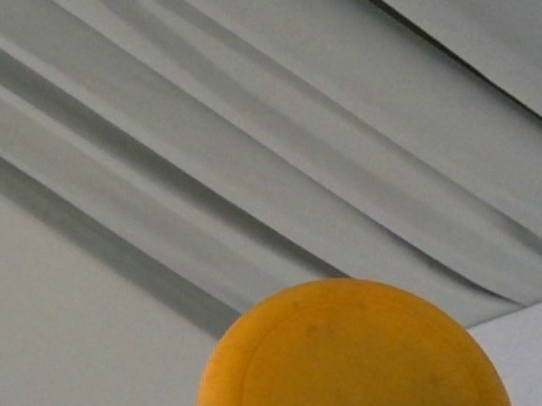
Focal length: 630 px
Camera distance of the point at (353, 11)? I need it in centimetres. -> Approximately 45.9 cm.
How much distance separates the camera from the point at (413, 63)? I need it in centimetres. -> Approximately 47.1 cm.
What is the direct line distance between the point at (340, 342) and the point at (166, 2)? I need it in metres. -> Approximately 0.487 m.
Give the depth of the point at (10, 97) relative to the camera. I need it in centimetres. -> Approximately 73.5 cm.
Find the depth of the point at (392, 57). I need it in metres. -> Approximately 0.474 m.
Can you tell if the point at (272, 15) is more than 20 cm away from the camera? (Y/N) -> Y.
